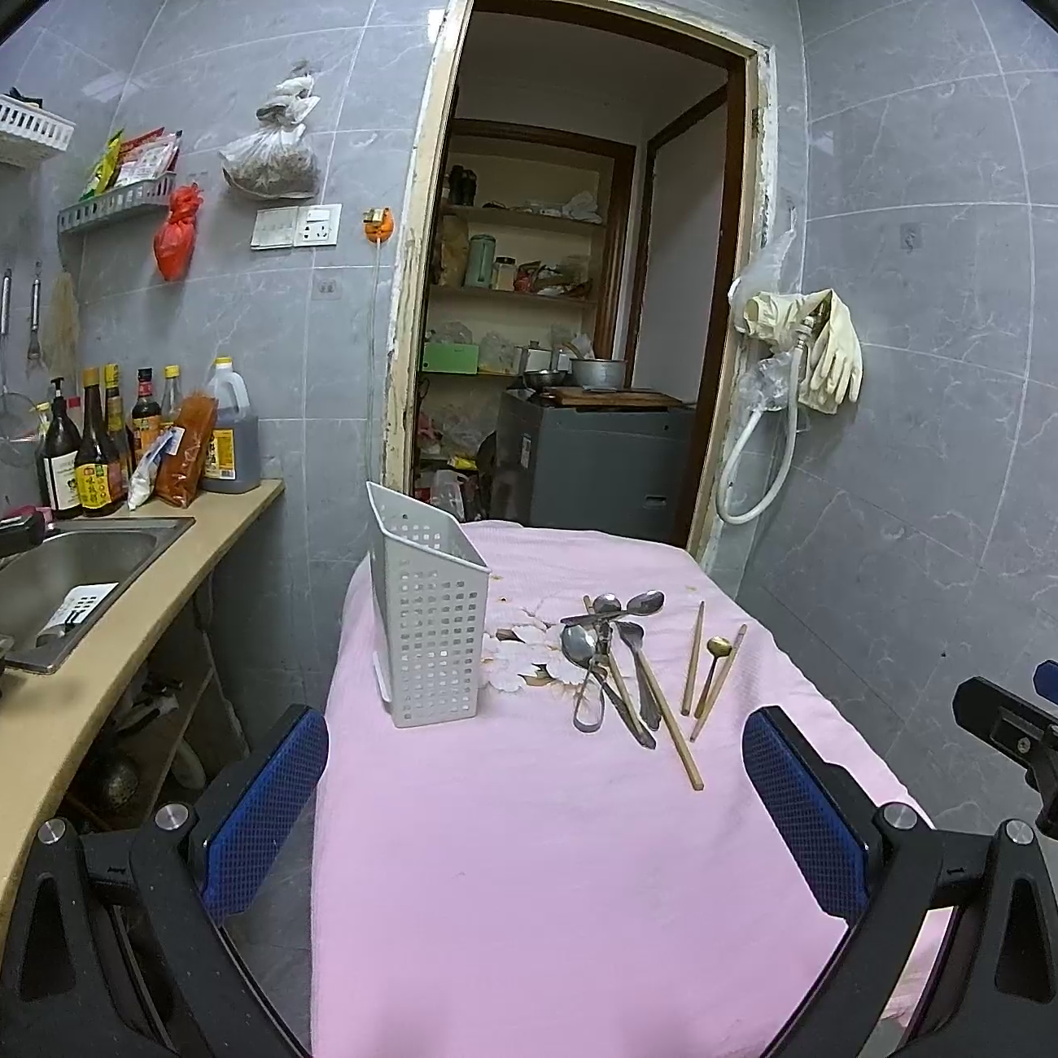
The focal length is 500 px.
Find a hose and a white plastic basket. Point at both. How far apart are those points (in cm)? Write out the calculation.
Hose: at (803, 328), depth ~ 78.8 cm
White plastic basket: at (428, 574), depth ~ 32.7 cm
Gap in the image plane ~ 75.1 cm
Depth gap = 78.8 - 32.7 = 46.1 cm
Total distance = sqrt(gap in the image plane**2 + depth gap**2) = sqrt(75.1**2 + 46.1**2) = 88.1 cm
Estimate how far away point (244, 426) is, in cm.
76.8
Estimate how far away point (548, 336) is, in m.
2.146
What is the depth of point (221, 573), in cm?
94.5
